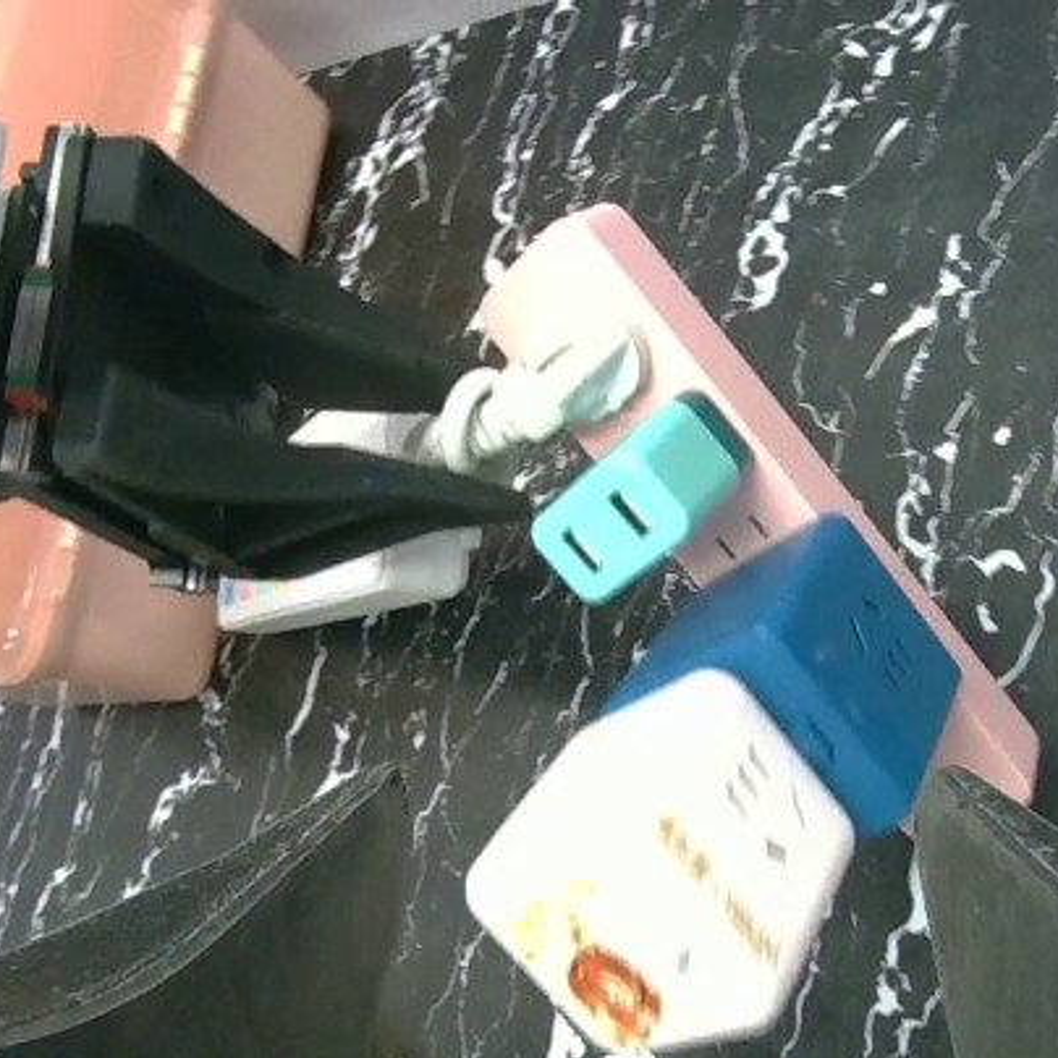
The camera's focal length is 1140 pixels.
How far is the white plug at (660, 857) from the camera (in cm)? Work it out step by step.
True size ≈ 6.9 cm
Edges: (563, 752), (789, 997)
Size in the image = √((789 − 563)² + (997 − 752)²) = 333 px
Depth = focal length × true size ÷ size in the image = 1140 × 6.9 ÷ 333 = 23.6 cm
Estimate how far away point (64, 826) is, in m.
0.705
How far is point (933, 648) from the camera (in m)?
0.293
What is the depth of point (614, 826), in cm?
22.4
